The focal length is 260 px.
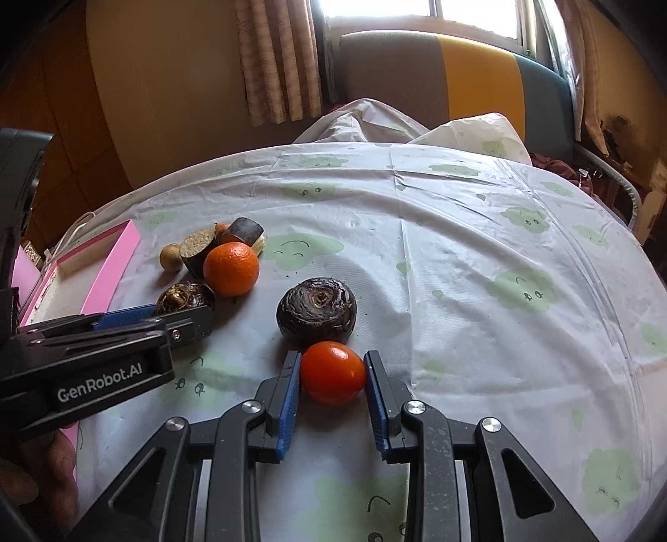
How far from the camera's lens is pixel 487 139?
0.41 meters

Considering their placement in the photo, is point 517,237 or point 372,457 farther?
point 517,237

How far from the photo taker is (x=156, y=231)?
26.5 cm

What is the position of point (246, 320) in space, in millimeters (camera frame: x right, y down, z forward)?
(-54, 19, 158)

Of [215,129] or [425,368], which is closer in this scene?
[425,368]

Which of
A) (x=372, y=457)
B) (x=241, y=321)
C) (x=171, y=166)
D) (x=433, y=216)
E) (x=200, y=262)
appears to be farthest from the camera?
(x=171, y=166)

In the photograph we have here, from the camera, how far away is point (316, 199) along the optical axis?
0.827 feet

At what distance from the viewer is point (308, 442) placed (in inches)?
4.03

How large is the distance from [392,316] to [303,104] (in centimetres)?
101.5

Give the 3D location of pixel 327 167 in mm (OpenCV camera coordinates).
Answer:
(-5, -160, 305)

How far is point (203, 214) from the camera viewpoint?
0.886 feet

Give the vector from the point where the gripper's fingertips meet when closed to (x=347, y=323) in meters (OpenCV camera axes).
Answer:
(0.007, -0.020, 0.001)

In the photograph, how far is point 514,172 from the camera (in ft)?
0.94

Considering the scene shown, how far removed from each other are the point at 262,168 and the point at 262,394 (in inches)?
13.47

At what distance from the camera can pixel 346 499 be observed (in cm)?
8.2

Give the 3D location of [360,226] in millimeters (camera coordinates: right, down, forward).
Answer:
(25, -56, 214)

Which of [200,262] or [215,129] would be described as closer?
[200,262]

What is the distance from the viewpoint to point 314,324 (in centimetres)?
12.4

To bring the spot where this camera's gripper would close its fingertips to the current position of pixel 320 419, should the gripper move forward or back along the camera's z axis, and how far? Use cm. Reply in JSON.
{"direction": "back", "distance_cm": 1.9}

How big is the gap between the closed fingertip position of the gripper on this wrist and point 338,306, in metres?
0.03

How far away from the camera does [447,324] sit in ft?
0.45

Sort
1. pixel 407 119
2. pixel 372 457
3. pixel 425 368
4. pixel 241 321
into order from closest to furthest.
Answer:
pixel 372 457 → pixel 425 368 → pixel 241 321 → pixel 407 119

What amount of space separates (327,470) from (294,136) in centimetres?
123.1

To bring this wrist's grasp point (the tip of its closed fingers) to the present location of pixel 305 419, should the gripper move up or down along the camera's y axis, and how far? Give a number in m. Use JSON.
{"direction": "down", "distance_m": 0.024}

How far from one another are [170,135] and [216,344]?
59.81 inches

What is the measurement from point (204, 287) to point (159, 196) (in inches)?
11.88

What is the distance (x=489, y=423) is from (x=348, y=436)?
0.06 meters
